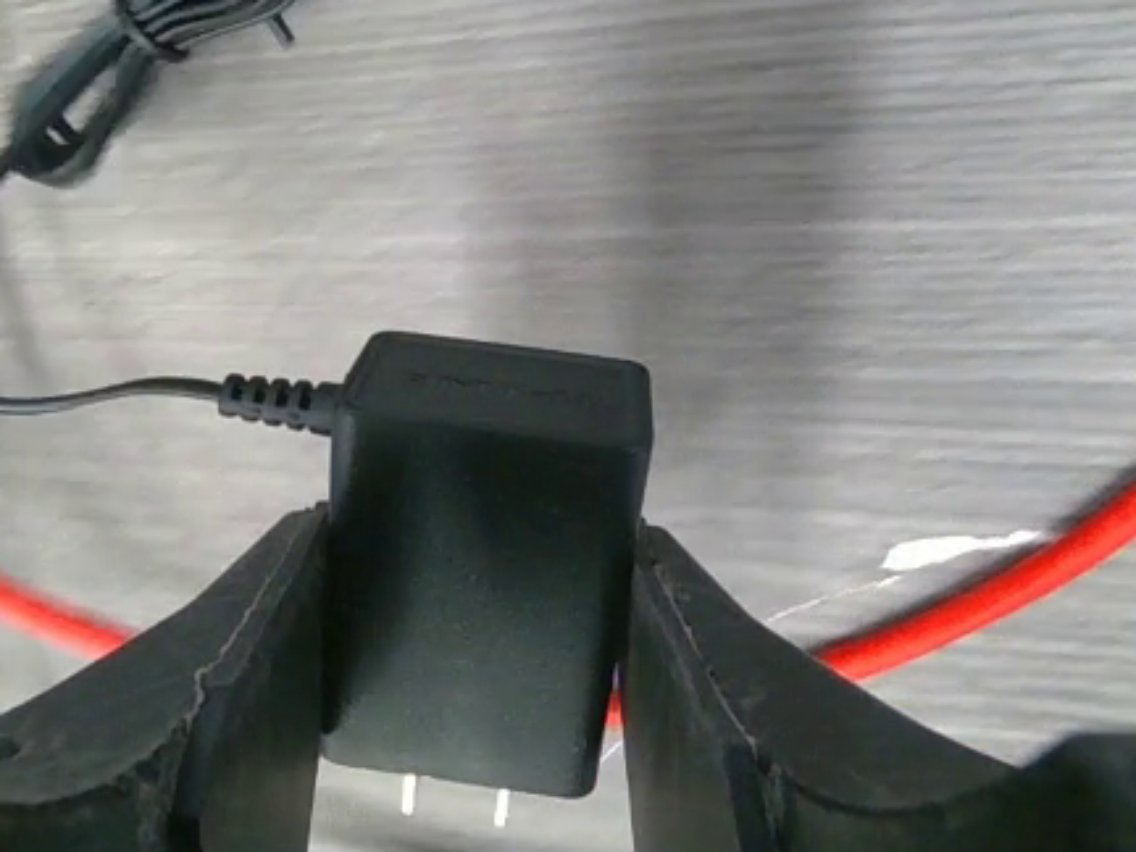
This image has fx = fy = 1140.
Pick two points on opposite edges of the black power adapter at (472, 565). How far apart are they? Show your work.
Physical size ≈ 5.3 cm
Edges: (444, 777), (503, 345)
Size in pixels = √((503 − 444)² + (777 − 345)²) = 436 px
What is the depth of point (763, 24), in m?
0.157
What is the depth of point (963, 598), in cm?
17.9
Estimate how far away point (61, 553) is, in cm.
24.9
